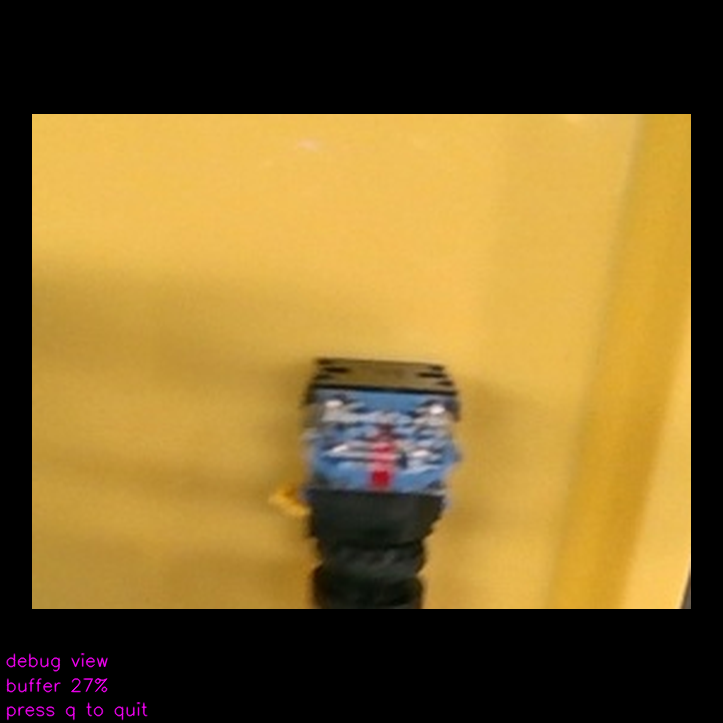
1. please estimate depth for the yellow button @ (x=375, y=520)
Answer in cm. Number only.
21.5
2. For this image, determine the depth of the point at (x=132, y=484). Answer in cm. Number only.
24.2
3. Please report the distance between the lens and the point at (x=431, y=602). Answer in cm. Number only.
25.5
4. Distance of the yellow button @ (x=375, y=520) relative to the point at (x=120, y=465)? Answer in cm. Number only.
7.2
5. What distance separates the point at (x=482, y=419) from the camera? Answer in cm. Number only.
24.2
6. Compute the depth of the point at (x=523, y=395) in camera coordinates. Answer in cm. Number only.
24.1
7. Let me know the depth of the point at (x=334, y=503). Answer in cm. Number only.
21.4
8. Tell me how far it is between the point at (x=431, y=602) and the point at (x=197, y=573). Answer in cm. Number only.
6.5
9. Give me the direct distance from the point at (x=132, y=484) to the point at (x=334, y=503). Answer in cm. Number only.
6.2
